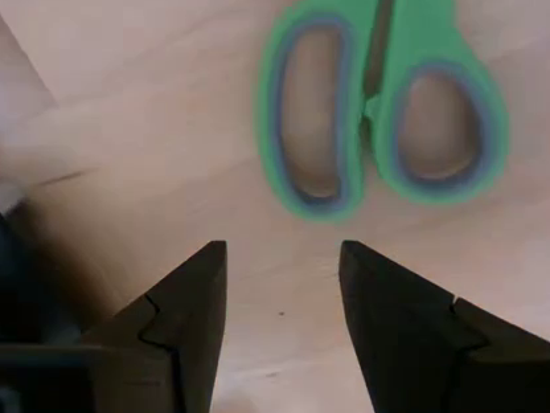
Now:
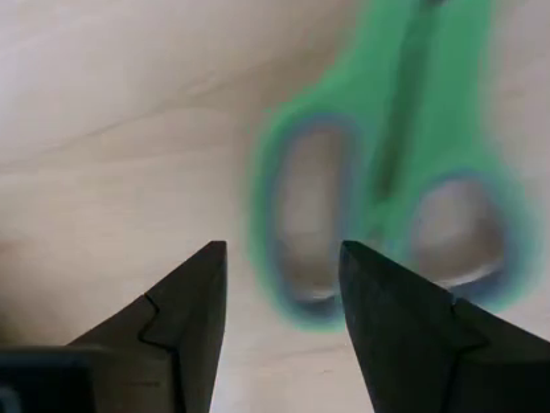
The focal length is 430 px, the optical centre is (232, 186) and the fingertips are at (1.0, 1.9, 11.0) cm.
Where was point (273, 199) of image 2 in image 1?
[279, 104]
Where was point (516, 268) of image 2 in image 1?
[489, 159]
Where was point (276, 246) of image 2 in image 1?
[283, 148]
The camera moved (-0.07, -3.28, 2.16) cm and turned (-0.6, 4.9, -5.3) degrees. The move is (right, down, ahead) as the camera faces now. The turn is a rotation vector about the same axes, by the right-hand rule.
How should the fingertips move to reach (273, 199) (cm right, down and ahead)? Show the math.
In image 1: (279, 104)
Lens distortion: small
Corrected for the turn = (279, 104) rotated by (0.6, -4.9, 5.3) degrees = (250, 103)
Shift in y = 103 - 199 = -96 px
Pixels from centre = 103 - 186 = -83 px
Depth = (focal length * move down - pixels from centre * move ahead) / shift = (430 * (-3.28) - (-83) * 2.16) / (-96) = (-1410.4 - (-179.28)) / (-96) = -1231.12 / (-96) = 12.8 cm
Right of the camera = (x - centre x) * depth / focal length = (273 - 232) * 12.8 / 430 = 1.2 cm
Down from the camera = (y - centre y) * depth / focal length = (199 - 186) * 12.8 / 430 = 0.4 cm
From the fingertips = (right, down, depth) - fingertips = (1.2, 0.4, 12.8) - (1.0, 1.9, 11.0) = (0.2, -1.5, 1.8) cm
If I closed now, would that point be between the fingertips? no
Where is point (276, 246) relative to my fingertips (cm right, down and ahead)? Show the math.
In image 1: (283, 148)
Lens distortion: small
Corrected for the turn = (283, 148) rotated by (0.6, -4.9, 5.3) degrees = (250, 147)
Shift in y = 147 - 246 = -99 px
Pixels from centre = 147 - 186 = -39 px
Depth = (focal length * move down - pixels from centre * move ahead) / shift = (430 * (-3.28) - (-39) * 2.16) / (-99) = (-1410.4 - (-84.24)) / (-99) = -1326.16 / (-99) = 13.4 cm
Right of the camera = (x - centre x) * depth / focal length = (276 - 232) * 13.4 / 430 = 1.4 cm
Down from the camera = (y - centre y) * depth / focal length = (246 - 186) * 13.4 / 430 = 1.9 cm
From the fingertips = (right, down, depth) - fingertips = (1.4, 1.9, 13.4) - (1.0, 1.9, 11.0) = (0.4, 0.0, 2.4) cm
If I closed now, would that point be between the fingertips? no
